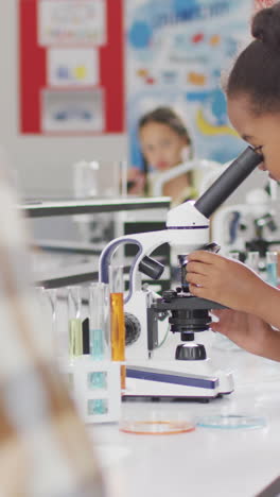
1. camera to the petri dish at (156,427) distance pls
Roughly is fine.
1.5 m
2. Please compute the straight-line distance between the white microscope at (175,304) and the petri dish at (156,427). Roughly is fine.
0.2 m
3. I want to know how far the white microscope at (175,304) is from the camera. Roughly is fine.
1.7 m
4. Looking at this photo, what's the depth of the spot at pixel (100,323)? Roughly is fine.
1.6 m
